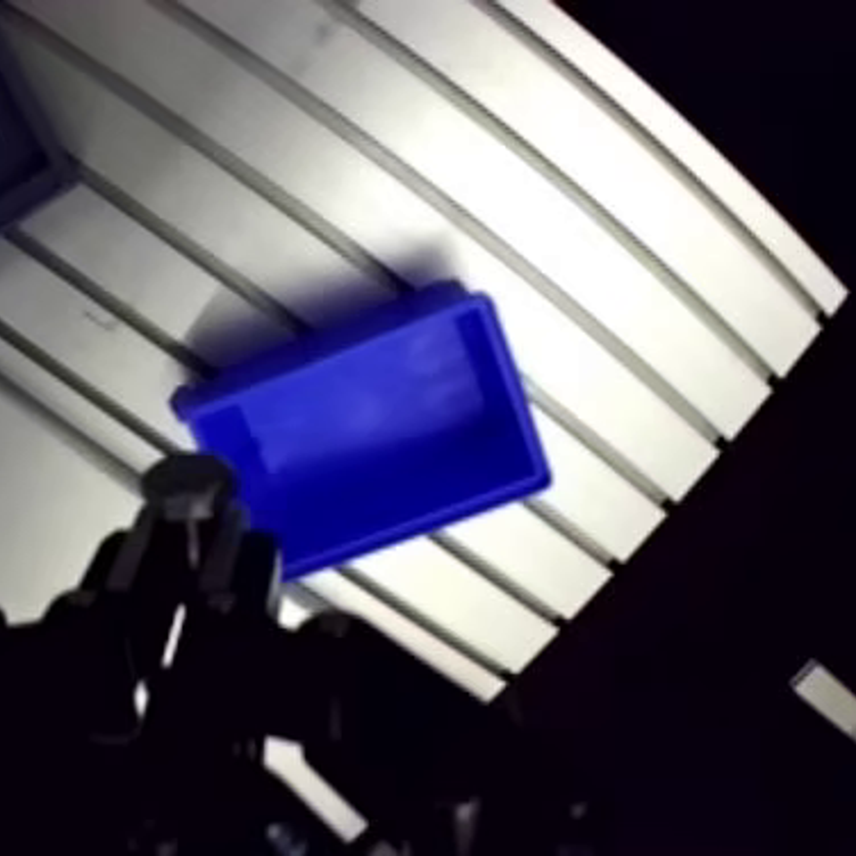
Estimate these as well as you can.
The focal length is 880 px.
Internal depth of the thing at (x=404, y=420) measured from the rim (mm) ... 68
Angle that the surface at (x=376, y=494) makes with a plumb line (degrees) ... 10
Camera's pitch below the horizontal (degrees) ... 71
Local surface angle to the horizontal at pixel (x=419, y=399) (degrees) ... 1
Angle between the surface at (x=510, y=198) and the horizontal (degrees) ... 0
